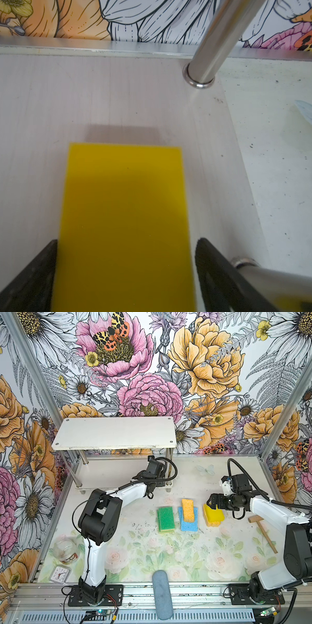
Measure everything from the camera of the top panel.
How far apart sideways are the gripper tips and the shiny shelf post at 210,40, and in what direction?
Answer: Right 6.4 centimeters.
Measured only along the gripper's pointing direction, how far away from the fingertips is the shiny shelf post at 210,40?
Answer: 9.4 centimeters.
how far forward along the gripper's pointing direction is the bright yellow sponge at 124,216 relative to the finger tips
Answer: 1.0 centimeters.
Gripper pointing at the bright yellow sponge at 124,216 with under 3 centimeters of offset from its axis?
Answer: Yes.
